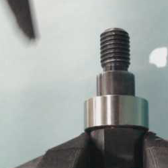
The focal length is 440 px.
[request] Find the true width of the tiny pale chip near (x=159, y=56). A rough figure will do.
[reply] Somewhere near 1 cm.
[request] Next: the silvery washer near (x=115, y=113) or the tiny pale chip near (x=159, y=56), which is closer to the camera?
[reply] The nearer one is the silvery washer.
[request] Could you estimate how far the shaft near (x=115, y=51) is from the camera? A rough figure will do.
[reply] Around 16 cm.
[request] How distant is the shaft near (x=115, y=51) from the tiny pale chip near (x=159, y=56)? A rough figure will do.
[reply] 12 cm
